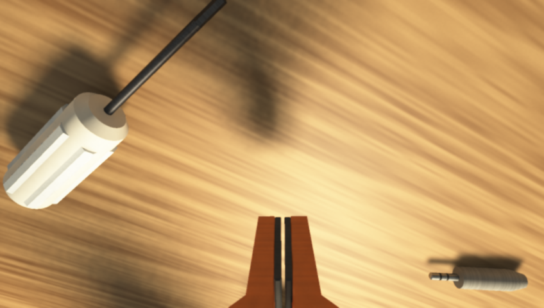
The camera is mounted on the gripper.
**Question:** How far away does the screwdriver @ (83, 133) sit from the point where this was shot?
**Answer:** Around 0.113 meters.

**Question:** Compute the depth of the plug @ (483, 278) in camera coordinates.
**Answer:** Approximately 0.174 meters.

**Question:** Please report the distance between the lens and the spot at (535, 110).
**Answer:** Depth: 0.131 meters.

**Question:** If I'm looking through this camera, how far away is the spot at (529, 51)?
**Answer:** I'd estimate 0.118 meters.

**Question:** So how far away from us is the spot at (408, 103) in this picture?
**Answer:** About 0.129 meters from the camera.

